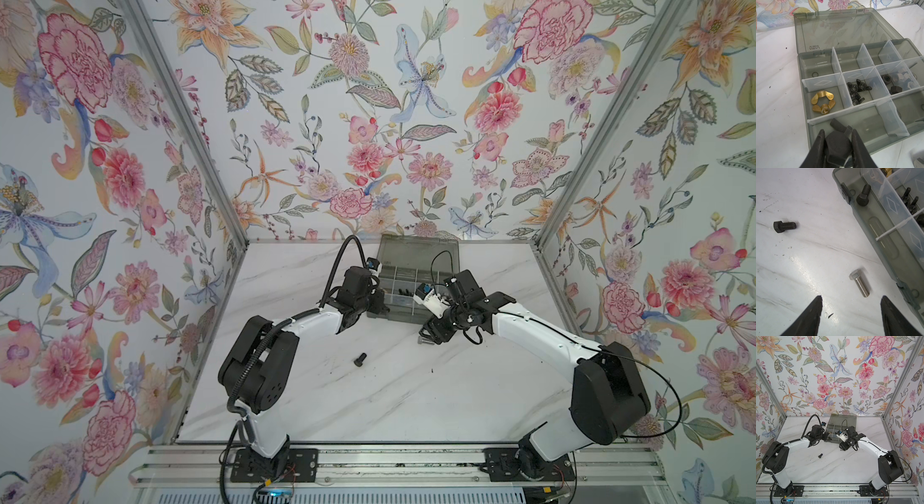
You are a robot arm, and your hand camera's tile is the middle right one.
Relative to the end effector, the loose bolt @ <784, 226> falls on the left.
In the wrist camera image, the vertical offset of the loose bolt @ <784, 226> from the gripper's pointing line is 3.8 cm up.
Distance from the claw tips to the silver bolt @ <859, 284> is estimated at 8.9 cm.
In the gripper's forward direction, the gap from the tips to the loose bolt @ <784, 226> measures 14.5 cm.
